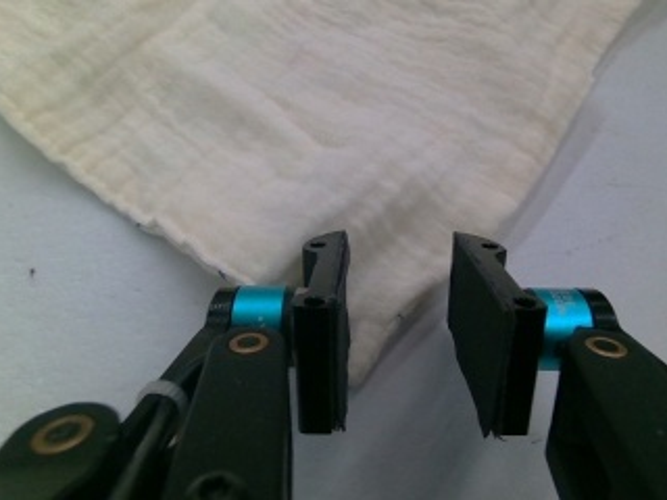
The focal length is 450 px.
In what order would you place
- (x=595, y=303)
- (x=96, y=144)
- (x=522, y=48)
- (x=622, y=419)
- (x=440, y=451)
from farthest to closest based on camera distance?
(x=522, y=48), (x=96, y=144), (x=440, y=451), (x=595, y=303), (x=622, y=419)

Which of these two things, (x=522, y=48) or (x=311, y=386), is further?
(x=522, y=48)

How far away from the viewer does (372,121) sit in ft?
0.450

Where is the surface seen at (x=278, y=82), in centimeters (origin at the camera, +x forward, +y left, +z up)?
(14.5, 1.8, 5.4)

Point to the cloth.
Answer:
(374, 188)

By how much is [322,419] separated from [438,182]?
0.071 metres

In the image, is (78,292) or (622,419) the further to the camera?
(78,292)

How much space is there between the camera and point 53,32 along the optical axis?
0.155 meters

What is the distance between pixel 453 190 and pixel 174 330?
3.06 inches

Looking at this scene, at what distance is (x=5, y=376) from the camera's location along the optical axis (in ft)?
0.340

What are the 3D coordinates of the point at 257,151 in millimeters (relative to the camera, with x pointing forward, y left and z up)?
(132, 22, 29)

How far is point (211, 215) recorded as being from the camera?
10.6 centimetres

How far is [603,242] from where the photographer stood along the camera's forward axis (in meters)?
0.121

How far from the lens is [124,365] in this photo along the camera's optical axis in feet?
0.344

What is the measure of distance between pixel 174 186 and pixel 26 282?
0.139 feet

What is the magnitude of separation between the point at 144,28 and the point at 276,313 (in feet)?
0.420

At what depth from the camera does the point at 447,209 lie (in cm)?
10.9

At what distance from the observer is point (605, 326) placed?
72mm
